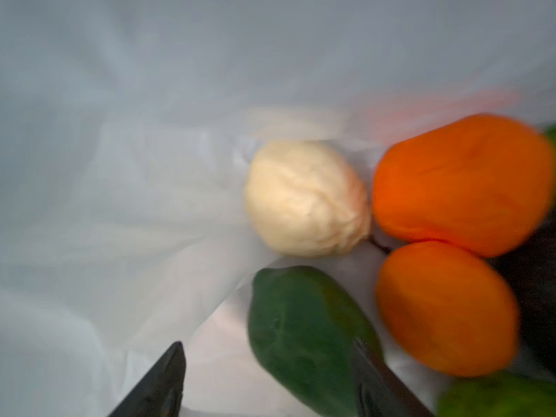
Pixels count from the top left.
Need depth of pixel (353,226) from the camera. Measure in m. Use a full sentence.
The z-distance from the camera to pixel (353,226) is 0.136 metres.
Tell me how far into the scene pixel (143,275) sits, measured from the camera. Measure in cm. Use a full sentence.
Seen from the camera, pixel (143,275) lies at a depth of 22.9 centimetres.
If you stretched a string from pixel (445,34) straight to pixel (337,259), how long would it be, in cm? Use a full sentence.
Between pixel (445,34) and pixel (337,259), the distance is 17.8 centimetres.
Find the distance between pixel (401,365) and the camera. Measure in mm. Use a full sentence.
Along the camera's viewing axis, pixel (401,365) is 146 millimetres out.
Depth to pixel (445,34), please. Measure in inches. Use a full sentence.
Pixel (445,34) lies at roughly 7.4 inches from the camera.
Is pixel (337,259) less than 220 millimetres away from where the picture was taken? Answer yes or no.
yes
